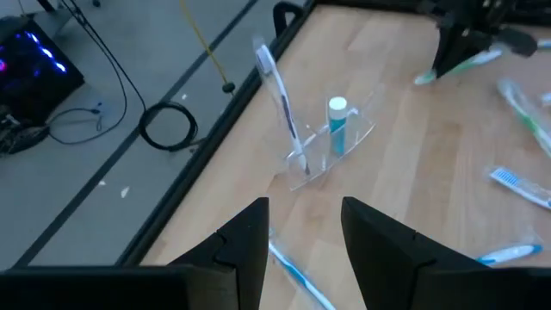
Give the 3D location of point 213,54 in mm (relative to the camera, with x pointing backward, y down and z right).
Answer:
(-2054, -762, -472)

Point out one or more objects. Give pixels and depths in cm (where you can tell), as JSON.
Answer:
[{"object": "white cap", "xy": [337, 104], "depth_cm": 35.2}, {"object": "clear cup", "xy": [331, 153]}]

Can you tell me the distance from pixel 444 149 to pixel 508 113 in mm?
125

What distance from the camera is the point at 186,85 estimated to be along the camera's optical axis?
1.897m

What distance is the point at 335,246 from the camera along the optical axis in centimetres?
34.9

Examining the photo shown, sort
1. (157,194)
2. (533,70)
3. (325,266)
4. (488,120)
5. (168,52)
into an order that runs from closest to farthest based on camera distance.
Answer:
(325,266), (488,120), (533,70), (157,194), (168,52)

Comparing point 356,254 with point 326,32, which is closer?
point 356,254

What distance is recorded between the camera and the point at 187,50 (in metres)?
2.142

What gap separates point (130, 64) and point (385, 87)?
2212 millimetres

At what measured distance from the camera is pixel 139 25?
8.099ft

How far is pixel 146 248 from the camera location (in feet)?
1.236

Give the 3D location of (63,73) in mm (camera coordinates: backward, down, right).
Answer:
(-1984, -606, -1544)

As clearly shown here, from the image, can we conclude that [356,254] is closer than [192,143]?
Yes

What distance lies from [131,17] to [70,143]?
1477 mm

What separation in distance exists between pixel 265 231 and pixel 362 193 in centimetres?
31.6

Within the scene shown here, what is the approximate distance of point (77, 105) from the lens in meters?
1.936

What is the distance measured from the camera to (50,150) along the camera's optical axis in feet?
5.660

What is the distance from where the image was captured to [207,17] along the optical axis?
93.85 inches
